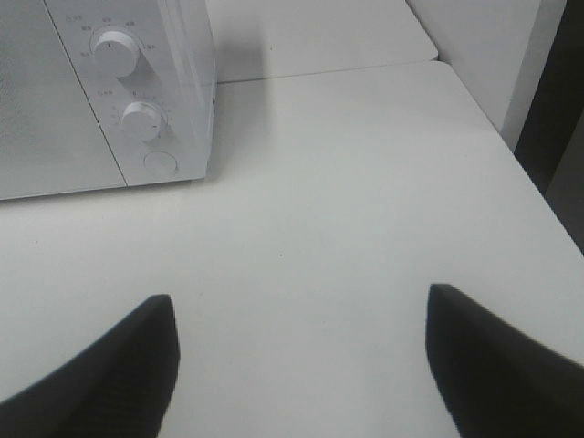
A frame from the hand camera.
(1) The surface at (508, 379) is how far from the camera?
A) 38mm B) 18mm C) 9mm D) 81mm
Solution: D)
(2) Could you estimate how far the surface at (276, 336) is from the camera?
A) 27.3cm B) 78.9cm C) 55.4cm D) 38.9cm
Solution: D)
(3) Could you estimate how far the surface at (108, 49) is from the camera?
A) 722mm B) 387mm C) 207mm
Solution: B)
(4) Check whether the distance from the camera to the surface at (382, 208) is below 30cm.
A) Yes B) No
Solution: B)
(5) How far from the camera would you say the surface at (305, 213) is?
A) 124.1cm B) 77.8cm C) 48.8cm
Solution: C)
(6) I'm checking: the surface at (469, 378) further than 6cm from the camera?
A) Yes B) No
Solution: A)
